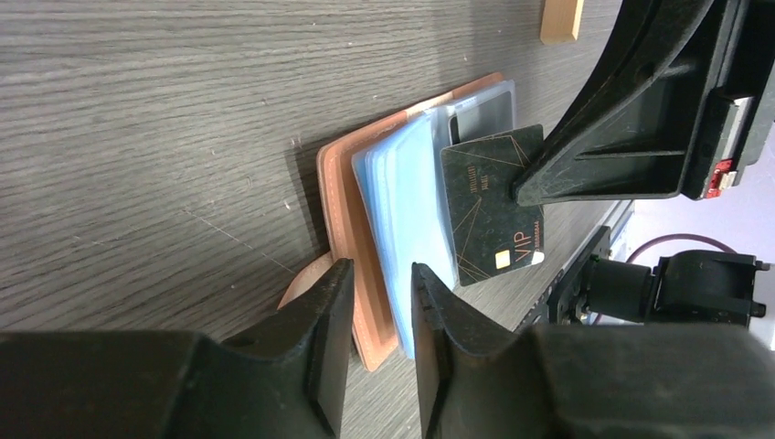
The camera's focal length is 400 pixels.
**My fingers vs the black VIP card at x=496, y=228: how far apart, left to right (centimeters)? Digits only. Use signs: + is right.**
+6.2

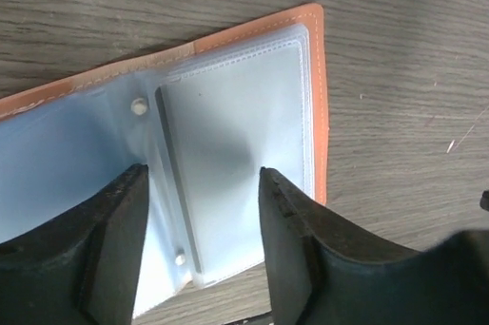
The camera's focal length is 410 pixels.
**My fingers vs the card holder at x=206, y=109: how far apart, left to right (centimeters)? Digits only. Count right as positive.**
+0.2

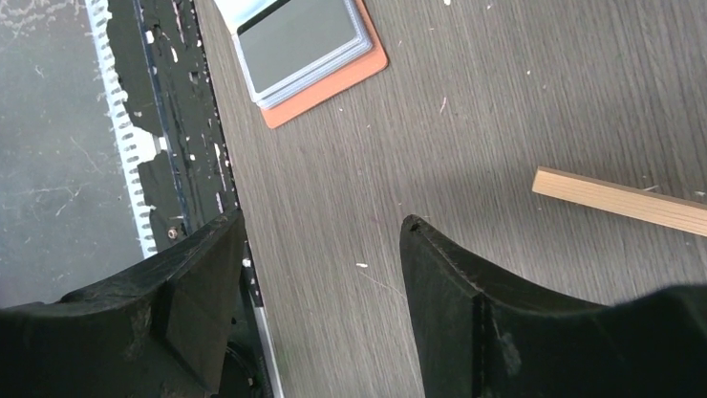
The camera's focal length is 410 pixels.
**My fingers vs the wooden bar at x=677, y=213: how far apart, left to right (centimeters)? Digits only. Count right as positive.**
+16.8

